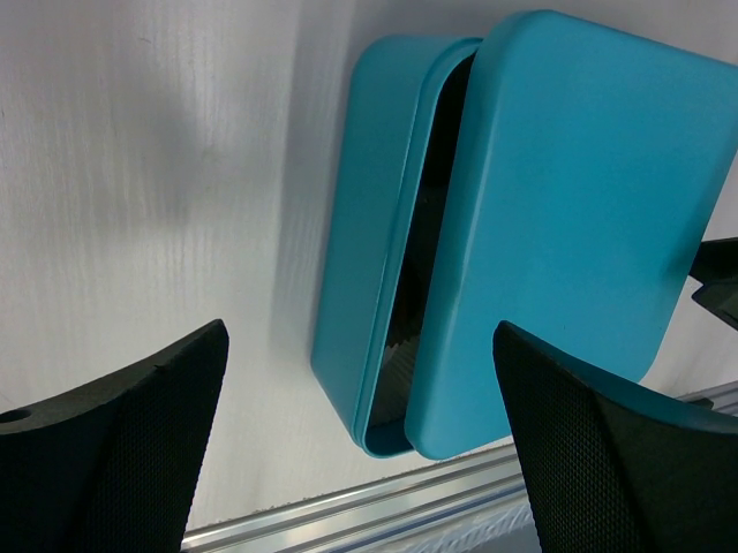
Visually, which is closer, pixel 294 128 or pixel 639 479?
pixel 639 479

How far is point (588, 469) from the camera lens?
8.9cm

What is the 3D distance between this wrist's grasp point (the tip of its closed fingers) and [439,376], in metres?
0.053

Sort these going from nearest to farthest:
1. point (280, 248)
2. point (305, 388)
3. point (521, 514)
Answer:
point (280, 248) < point (305, 388) < point (521, 514)

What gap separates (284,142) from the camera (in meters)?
0.188

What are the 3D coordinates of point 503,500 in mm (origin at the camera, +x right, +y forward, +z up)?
(126, 425, -210)

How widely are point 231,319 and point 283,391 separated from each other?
5.7 centimetres

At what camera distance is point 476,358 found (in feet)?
0.628

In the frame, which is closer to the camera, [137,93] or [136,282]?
[137,93]

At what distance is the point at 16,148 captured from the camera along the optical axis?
14.8 cm

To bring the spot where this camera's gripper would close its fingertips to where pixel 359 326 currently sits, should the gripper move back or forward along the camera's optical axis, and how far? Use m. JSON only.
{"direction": "forward", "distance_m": 0.047}

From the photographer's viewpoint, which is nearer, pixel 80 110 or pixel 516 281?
pixel 80 110

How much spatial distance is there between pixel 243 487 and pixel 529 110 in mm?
250

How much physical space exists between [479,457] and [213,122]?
32.7cm

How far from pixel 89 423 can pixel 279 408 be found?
183 millimetres

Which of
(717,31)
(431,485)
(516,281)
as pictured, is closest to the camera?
(516,281)

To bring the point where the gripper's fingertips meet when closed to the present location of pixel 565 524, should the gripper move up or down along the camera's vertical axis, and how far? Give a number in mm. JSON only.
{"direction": "down", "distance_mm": 37}

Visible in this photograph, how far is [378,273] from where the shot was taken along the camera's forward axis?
178 mm

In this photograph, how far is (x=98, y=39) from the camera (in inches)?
5.74

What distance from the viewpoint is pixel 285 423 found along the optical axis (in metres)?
0.259

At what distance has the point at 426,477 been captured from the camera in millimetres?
349

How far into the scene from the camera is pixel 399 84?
0.158m

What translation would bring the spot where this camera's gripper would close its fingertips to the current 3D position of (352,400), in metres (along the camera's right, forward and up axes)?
(-0.005, 0.055, -0.036)

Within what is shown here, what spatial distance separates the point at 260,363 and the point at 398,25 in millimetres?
170

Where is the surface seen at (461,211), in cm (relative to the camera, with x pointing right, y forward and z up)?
(3.2, 15.8, 2.4)

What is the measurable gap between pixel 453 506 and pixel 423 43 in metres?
0.369

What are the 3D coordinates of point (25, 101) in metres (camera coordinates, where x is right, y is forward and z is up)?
(-0.111, 0.144, 0.057)
